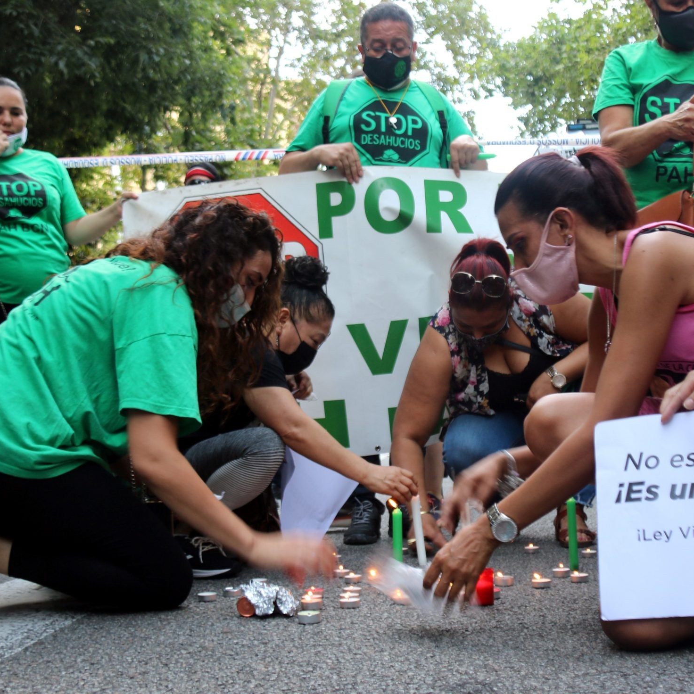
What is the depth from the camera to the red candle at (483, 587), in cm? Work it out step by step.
Edges: (485, 568), (486, 606)
Actual span parallel to the image plane ≈ 10.2 cm
Apparent span = √((486 - 485)² + (606 - 568)²) = 38 px
Focal length ≈ 1050 px
Distance = focal length · actual span / apparent span = 1050 · 10.2 / 38 = 281.8 cm
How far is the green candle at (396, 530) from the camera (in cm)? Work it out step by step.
Edges: (395, 501), (399, 561)
Actual span parallel to the image plane ≈ 18.0 cm
Apparent span = √((399 - 395)² + (561 - 501)²) = 60 px
Distance = focal length · actual span / apparent span = 1050 · 18.0 / 60 = 315.0 cm
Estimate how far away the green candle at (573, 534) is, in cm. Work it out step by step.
Edges: (571, 497), (574, 571)
Actual span parallel to the image plane ≈ 23.4 cm
Apparent span = √((574 - 571)² + (571 - 497)²) = 74 px
Distance = focal length · actual span / apparent span = 1050 · 23.4 / 74 = 332.0 cm
